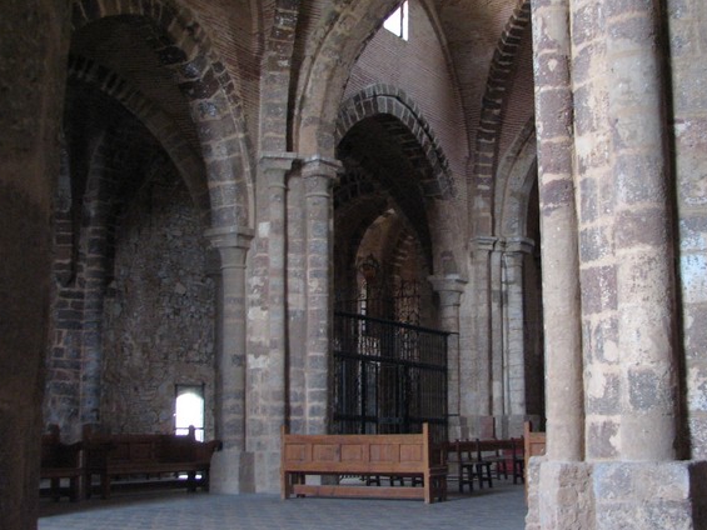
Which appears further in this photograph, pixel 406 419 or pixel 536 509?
pixel 406 419

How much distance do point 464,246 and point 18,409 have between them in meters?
18.5

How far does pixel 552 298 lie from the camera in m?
6.52

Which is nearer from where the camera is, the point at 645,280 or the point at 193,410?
the point at 645,280

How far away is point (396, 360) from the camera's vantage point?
19395 millimetres

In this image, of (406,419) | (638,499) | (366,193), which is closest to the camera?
(638,499)

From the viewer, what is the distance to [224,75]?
14.8 metres

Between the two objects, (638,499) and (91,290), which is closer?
(638,499)

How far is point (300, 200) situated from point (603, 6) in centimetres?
923

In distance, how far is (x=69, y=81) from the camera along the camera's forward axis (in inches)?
652

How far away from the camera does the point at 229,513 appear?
1149 centimetres

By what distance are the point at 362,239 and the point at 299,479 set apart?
13699 mm

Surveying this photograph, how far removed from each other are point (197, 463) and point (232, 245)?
3.11 meters

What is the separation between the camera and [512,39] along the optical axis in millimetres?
18780

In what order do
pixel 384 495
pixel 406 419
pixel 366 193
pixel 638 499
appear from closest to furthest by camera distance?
1. pixel 638 499
2. pixel 384 495
3. pixel 406 419
4. pixel 366 193

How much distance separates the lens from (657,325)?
5.95 metres

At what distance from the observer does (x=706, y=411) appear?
19.6 feet

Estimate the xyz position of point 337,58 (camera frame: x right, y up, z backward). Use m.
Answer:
(-0.24, 3.07, -15.31)

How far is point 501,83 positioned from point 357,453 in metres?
9.22

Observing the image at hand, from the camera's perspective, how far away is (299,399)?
14771 millimetres

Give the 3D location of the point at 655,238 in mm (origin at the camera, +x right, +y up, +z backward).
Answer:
(1749, 156, -5982)

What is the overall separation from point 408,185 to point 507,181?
96.8 inches

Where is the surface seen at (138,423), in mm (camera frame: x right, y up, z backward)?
(-4116, -3026, -20109)
